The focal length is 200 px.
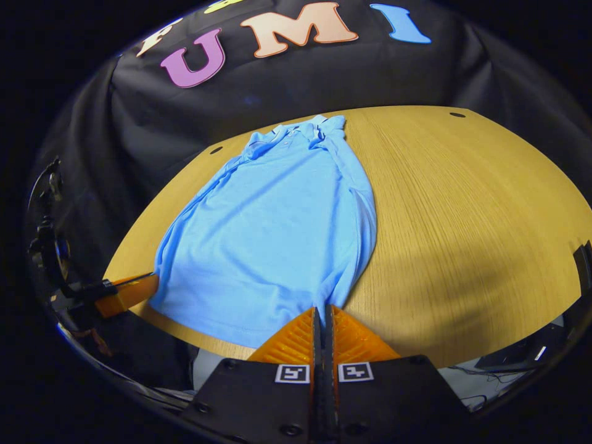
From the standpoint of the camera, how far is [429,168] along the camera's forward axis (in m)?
0.226

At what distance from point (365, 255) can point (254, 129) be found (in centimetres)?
73.4

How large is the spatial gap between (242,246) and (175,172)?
2.712 ft

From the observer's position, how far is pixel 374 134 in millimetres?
354

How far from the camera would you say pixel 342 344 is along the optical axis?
0.088 meters

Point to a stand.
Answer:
(46,246)

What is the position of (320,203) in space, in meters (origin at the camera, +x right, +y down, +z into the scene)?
(0.030, -0.026, 0.247)

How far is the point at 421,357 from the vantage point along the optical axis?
0.175 feet

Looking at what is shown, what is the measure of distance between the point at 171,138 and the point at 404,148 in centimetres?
90.0

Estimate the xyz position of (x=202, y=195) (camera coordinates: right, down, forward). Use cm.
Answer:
(-20.1, -6.3, 38.5)

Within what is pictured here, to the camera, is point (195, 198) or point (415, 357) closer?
point (415, 357)

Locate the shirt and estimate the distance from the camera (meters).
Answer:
(272, 234), 0.238 meters

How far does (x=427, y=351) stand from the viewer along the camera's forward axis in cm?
9.0

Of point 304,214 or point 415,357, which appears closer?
point 415,357

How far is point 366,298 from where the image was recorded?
0.473 ft

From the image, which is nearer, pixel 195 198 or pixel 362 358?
pixel 362 358

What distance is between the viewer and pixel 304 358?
0.076 meters

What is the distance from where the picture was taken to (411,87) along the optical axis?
45.0cm

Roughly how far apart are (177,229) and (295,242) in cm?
24.4
